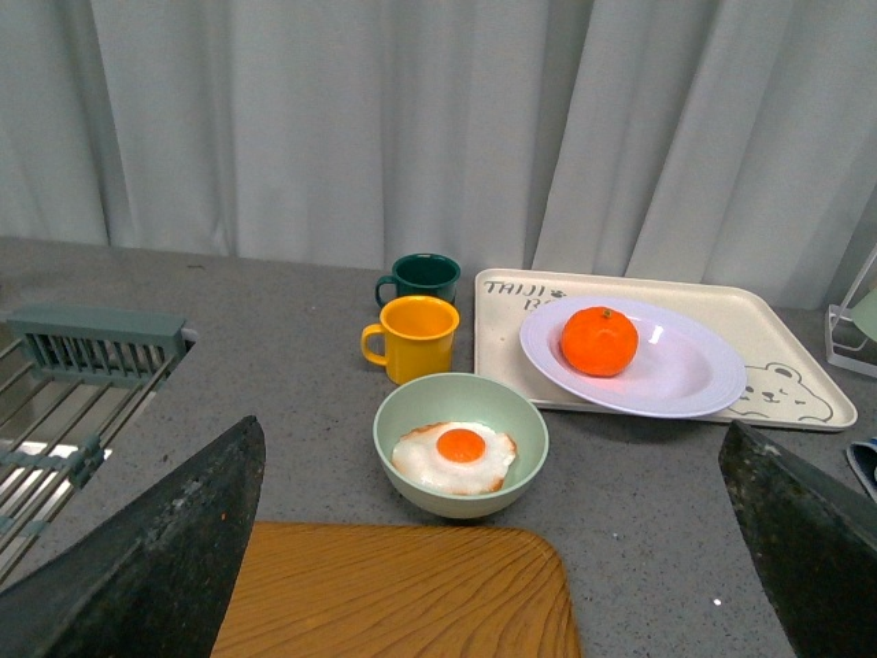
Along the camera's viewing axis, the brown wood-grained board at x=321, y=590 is 35.2 cm out.
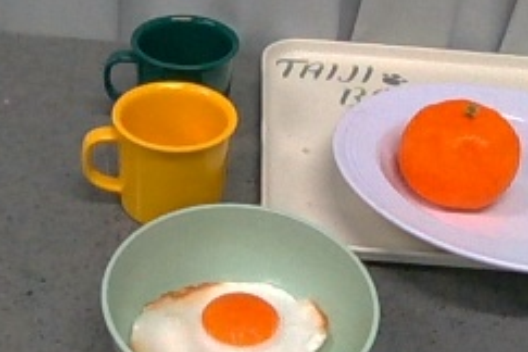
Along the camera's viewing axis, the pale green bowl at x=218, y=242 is 47.7 cm out.
